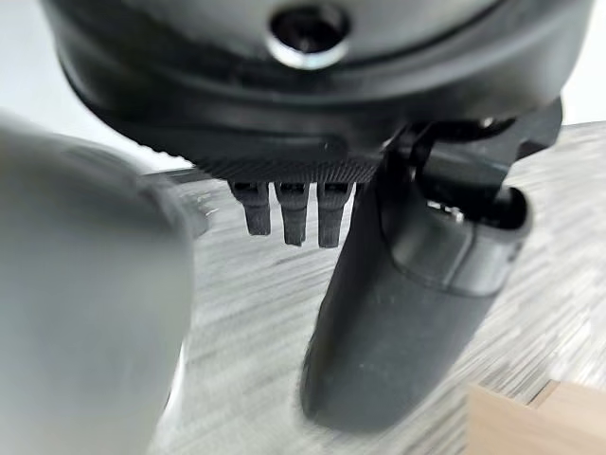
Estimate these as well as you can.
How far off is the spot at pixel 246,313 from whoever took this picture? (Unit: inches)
22.1 in or so.

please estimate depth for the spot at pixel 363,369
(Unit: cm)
Close to 6.6 cm.

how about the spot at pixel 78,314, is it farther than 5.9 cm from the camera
Yes.

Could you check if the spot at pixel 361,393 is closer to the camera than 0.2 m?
Yes.

